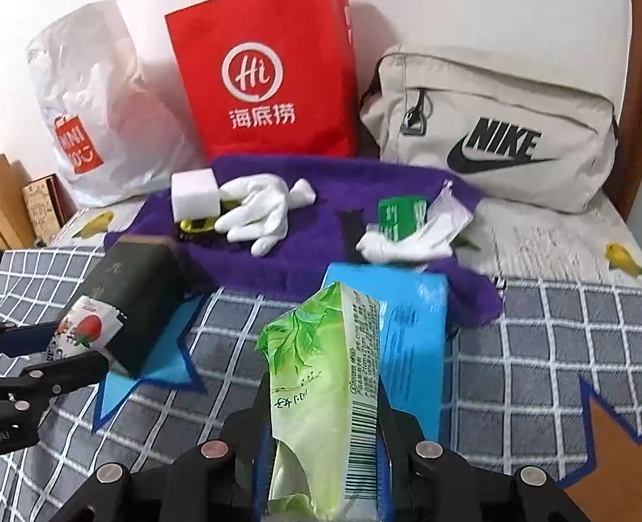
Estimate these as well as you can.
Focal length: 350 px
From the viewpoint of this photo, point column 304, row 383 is 9.2cm away.
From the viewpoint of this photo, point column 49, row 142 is 65.0cm away.
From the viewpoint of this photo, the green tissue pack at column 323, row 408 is 8.4cm away.
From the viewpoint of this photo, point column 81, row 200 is 52.0cm away.
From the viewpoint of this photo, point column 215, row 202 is 35.3cm away.
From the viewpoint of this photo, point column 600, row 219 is 36.5cm away.
